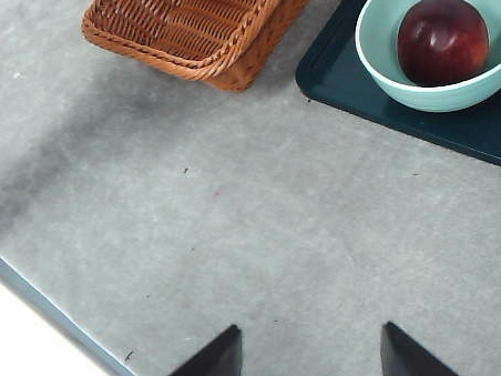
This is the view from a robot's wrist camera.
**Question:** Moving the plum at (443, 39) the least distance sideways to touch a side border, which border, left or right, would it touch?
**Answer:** Right

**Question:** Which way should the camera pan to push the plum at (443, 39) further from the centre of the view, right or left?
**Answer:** Left

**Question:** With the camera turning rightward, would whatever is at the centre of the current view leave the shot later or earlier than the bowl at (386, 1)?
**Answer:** Earlier

